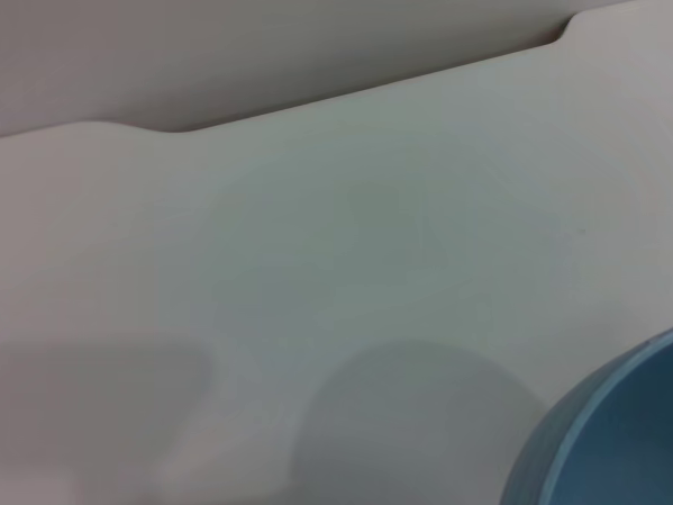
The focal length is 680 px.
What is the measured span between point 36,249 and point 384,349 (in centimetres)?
17.9

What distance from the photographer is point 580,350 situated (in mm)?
369

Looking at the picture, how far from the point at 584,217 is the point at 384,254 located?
0.14m

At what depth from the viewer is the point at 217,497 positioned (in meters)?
0.29

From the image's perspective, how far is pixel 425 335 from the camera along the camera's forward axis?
35.0cm

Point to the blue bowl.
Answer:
(614, 438)

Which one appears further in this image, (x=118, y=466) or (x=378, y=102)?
(x=378, y=102)

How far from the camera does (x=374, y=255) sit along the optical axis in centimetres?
37.0

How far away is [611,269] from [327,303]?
17.5 centimetres

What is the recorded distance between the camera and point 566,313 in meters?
0.38

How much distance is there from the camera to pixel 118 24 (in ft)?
1.16

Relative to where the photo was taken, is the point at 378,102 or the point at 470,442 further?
the point at 378,102

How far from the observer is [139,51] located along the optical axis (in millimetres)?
377

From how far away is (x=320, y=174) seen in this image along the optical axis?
0.39 m

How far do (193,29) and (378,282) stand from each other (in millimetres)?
173

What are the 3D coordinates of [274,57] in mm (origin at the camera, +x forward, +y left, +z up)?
(427, 38, 121)

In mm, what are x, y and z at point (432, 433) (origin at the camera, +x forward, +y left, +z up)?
(324, -45, -85)
